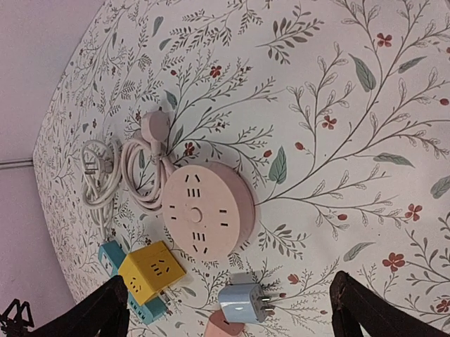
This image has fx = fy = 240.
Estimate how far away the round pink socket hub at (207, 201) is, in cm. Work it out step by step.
True span ≈ 9.4 cm
Edge pixels: (203, 165), (214, 260)
Apparent span = √((214 − 203)² + (260 − 165)²) = 96 px
Depth = focal length × true span ÷ apparent span = 240 × 9.4 ÷ 96 = 23.5 cm
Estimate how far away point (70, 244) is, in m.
0.559
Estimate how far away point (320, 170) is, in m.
0.191
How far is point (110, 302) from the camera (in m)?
0.076
